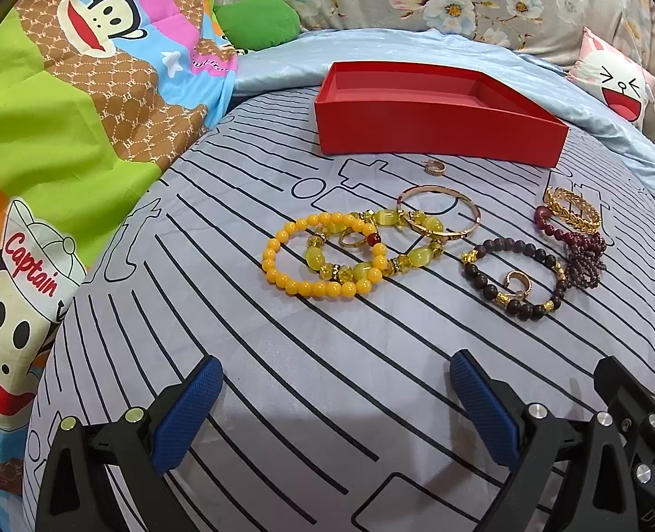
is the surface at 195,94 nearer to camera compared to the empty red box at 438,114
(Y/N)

N

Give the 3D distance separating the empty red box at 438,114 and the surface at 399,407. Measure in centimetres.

It's about 20.8 cm.

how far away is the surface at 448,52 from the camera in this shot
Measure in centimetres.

The camera is 52.8 cm from the surface at 448,52.

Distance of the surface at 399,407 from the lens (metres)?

Maybe 0.102 m.

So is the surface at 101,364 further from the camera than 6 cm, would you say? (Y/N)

Y

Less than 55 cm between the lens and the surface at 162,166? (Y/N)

Y

